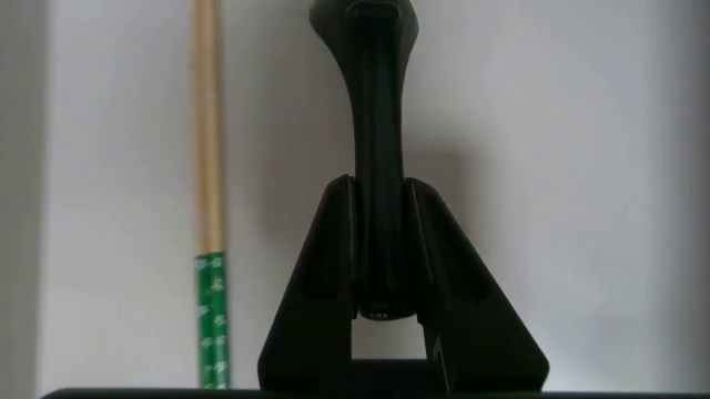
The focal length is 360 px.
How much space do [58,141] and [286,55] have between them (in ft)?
0.452

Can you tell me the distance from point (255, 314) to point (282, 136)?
0.097 metres

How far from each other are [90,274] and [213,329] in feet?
0.253

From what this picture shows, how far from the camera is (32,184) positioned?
195mm

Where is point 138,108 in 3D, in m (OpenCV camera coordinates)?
(-0.118, -0.049, 0.197)

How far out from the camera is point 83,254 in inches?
7.91

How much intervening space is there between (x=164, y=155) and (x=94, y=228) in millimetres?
58

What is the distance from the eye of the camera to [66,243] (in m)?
0.201

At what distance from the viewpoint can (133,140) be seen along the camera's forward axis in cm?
19.7

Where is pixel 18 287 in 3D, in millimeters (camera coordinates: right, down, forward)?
(-178, 47, 190)

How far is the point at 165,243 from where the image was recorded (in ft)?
0.648

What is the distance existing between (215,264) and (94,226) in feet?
0.238

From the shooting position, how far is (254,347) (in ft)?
0.647

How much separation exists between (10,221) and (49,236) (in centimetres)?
2.0

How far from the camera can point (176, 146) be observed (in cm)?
19.5

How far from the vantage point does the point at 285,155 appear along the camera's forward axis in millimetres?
190

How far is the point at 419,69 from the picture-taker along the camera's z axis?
0.172m

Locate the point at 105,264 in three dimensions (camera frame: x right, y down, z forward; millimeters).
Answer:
(-139, 37, 201)
